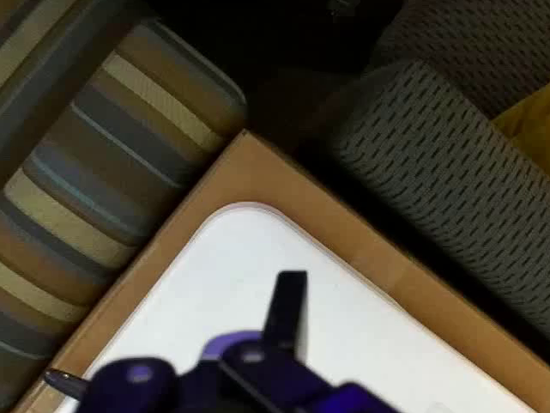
[request] How far off is point (197, 388) from whoever took this picture? (Unit: centimeters)
[reply] about 11.5 cm
[request] Please tell me the depth of point (63, 142) as seen from the camera. (Unit: centimeters)
[reply] about 58.4 cm
[request] How far is point (289, 316) from me, looking through this camera? (Unit: centimeters)
[reply] about 13.2 cm
[request] If I'm looking through this camera, how far away is point (466, 271)? (Unit: centimeters)
[reply] about 63.7 cm
[request] What's the distance from my viewpoint to point (57, 369)? (Unit: centimeters)
[reply] about 55.5 cm
